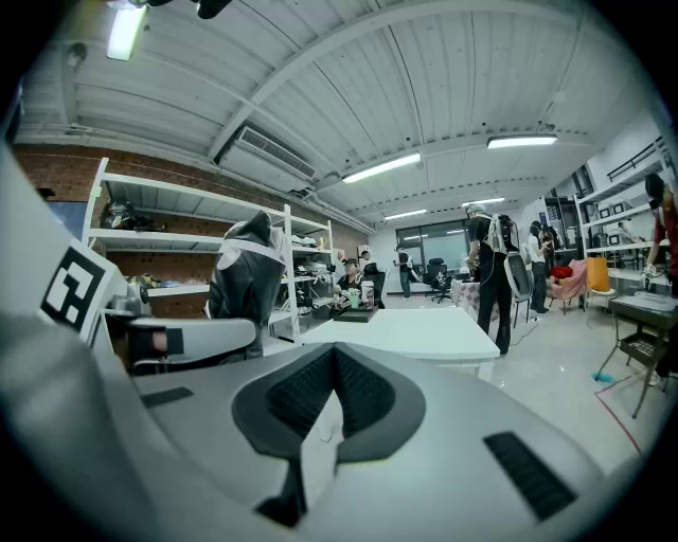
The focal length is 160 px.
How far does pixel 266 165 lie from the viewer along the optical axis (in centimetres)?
189.4

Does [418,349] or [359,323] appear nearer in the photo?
[418,349]

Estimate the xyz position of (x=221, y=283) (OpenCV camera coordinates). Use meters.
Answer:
(-0.106, 0.015, 0.128)

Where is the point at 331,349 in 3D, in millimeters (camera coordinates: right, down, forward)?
(-5, 57, 102)

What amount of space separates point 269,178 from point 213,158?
34.37 inches

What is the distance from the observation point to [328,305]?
112.29 inches

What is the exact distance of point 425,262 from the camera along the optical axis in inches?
192.01

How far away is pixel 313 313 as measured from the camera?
3.05 metres

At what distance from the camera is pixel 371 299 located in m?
1.07

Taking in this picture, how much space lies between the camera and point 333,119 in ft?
5.04

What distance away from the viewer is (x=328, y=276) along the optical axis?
2.60 metres

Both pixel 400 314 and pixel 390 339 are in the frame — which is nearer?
pixel 390 339

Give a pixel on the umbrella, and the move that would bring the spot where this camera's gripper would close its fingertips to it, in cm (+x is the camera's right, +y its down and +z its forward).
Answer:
[246, 281], offset (-7.8, -4.0, 3.0)

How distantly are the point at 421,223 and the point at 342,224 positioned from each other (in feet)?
8.54

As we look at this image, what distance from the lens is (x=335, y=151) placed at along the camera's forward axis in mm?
2160

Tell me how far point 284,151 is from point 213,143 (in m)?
0.93

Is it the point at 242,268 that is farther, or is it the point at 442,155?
the point at 442,155

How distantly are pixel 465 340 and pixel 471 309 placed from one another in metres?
1.48
